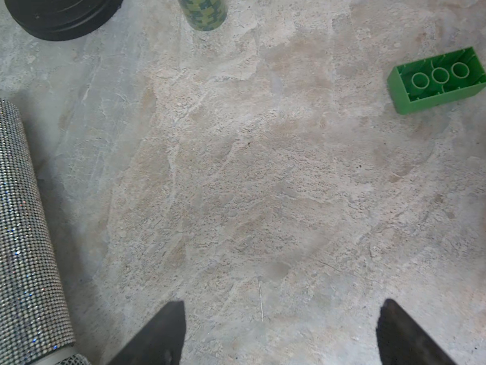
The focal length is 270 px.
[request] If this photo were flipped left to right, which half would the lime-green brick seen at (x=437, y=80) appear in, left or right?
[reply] left
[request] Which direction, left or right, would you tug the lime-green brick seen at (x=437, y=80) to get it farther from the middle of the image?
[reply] right
